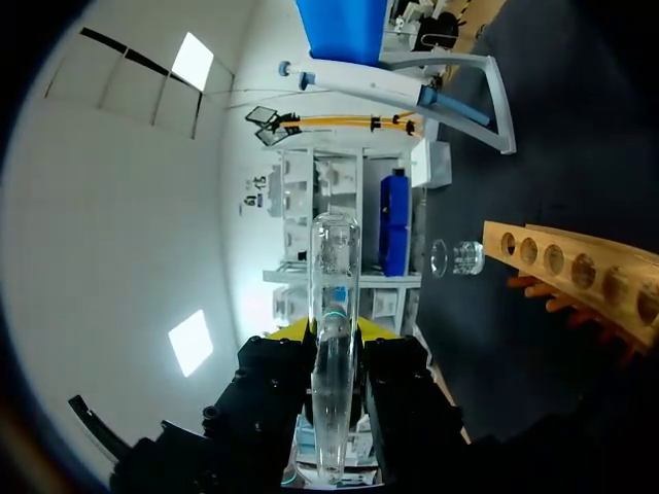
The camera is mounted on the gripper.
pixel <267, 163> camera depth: 231.2 centimetres
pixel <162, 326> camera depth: 146.2 centimetres
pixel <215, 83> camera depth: 184.7 centimetres
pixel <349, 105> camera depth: 205.6 centimetres
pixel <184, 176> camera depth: 177.1 centimetres
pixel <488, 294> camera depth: 28.0 centimetres
